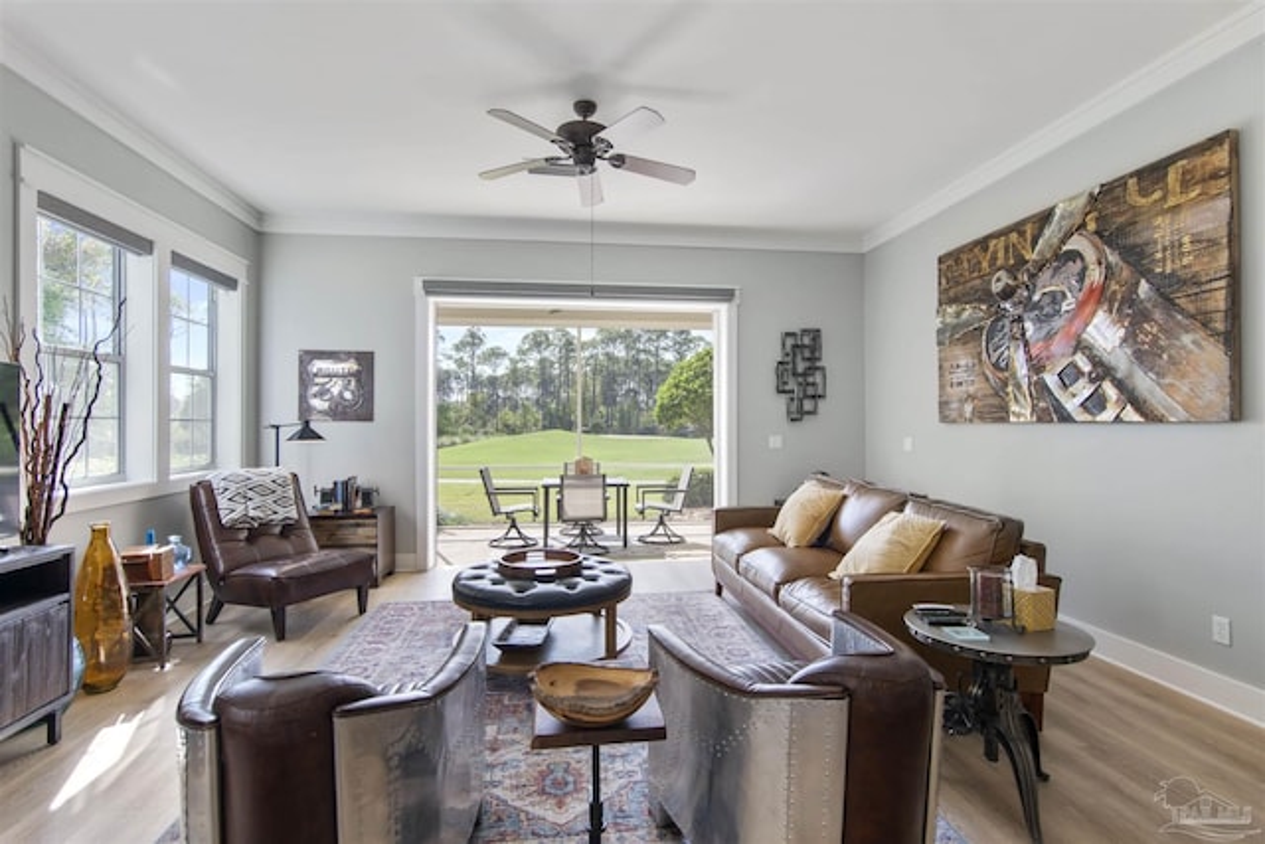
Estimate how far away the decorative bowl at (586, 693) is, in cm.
156.9
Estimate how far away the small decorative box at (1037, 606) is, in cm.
205.7
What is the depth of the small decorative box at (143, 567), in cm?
318.9
